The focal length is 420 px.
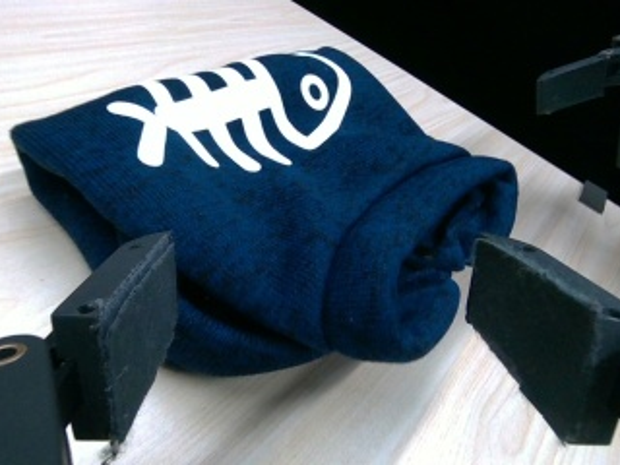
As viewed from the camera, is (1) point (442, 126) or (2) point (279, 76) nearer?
(2) point (279, 76)

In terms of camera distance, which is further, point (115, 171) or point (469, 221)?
point (469, 221)

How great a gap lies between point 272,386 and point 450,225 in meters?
0.109

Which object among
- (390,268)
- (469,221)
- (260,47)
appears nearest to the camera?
(390,268)

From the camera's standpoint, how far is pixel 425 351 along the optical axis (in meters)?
0.130

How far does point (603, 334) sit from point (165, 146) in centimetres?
14.6

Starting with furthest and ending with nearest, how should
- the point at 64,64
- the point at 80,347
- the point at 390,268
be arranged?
the point at 64,64 → the point at 390,268 → the point at 80,347

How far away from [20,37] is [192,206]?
22.1 centimetres

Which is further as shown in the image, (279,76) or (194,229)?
(279,76)

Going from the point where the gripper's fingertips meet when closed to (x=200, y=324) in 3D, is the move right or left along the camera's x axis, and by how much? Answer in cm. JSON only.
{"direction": "left", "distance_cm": 3.8}

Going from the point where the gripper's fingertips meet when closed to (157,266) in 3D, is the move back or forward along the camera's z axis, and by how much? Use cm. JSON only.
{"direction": "back", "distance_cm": 3.3}

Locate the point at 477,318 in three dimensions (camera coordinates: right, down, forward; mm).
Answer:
(36, 19, 92)

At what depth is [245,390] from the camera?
0.151 metres

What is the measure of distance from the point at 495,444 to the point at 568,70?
219mm

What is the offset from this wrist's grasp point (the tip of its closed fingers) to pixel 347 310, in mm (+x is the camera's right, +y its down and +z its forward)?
(7, 17, 11)

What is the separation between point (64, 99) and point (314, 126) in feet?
0.470

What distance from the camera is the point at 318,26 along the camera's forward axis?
45.8 cm

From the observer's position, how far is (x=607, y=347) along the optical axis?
66 millimetres

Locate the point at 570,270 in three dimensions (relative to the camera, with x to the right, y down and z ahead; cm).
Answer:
(4.7, 0.7, 7.8)

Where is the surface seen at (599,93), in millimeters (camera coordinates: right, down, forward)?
(177, -85, 266)

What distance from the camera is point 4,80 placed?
0.224m

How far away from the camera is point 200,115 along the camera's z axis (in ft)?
0.614

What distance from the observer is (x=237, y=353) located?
13.2cm

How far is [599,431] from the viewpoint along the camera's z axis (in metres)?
0.070

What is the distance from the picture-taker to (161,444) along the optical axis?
129mm

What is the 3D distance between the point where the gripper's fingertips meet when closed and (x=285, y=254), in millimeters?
29

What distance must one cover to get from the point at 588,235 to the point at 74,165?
34.4 cm
